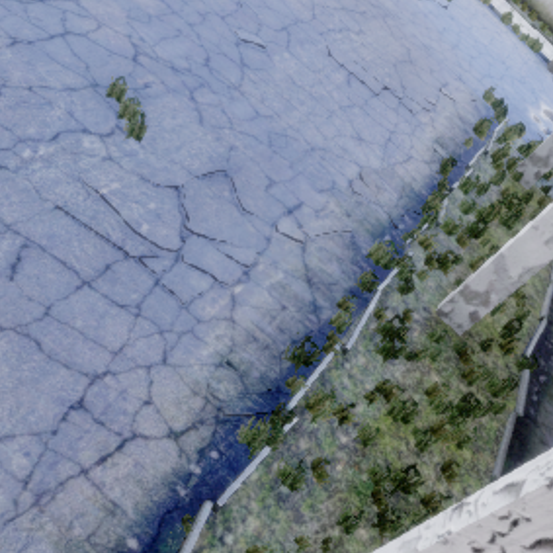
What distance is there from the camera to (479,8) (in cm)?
2350

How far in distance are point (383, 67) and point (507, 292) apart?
26.5ft

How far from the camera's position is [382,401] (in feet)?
27.8

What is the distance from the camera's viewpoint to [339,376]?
27.5 feet

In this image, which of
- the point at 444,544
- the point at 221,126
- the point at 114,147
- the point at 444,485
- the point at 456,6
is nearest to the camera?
the point at 444,544

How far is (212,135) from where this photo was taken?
10096mm

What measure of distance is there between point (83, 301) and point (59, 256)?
62 cm

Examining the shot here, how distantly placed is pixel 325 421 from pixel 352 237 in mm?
3700

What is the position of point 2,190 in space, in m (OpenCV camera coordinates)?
(-2.98, -0.95, 7.75)

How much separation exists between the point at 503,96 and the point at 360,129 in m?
8.44

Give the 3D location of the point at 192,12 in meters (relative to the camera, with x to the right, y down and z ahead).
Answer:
(-1.44, -4.89, 12.28)

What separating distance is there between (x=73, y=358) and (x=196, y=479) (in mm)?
1767

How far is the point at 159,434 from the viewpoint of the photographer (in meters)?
6.72

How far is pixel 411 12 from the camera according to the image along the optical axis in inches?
744

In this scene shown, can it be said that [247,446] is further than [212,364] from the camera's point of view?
No

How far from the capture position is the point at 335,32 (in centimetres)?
1511

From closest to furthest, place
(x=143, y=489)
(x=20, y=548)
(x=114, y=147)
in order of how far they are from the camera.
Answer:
1. (x=20, y=548)
2. (x=143, y=489)
3. (x=114, y=147)

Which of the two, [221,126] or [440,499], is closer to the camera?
[440,499]

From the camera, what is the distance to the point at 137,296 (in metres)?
7.69

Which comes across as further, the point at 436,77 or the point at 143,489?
the point at 436,77

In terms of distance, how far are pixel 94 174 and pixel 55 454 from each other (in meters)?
3.80

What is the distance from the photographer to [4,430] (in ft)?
20.0

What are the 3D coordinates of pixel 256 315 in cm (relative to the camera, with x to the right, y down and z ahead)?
(-20, 53, 837)
